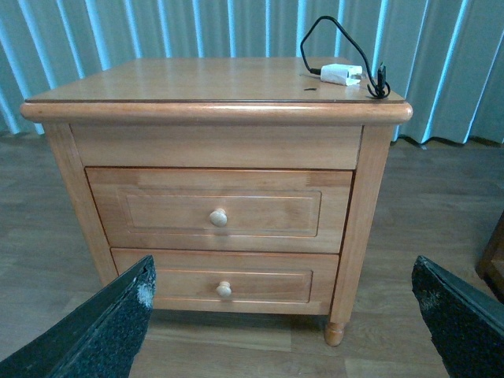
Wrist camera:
the drawer seen at (272, 210) distance (gripper tips): 0.35 metres.
measured fingertip distance to the knob seen at (217, 216): 0.35 metres.
